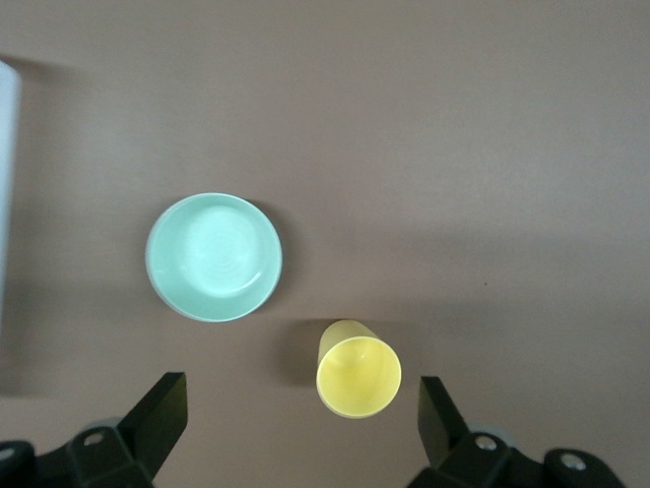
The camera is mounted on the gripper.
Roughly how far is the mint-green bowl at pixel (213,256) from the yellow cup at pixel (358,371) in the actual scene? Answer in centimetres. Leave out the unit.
19.3
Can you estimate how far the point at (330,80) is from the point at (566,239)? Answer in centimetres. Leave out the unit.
31.2
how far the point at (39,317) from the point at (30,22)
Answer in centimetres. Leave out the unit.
27.7
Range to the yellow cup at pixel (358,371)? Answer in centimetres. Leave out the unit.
41.7
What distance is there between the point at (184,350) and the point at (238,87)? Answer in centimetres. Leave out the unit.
27.2
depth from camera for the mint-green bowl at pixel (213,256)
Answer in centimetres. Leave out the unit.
40.1
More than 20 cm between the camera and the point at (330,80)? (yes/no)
yes
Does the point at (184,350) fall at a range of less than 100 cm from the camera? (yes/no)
yes
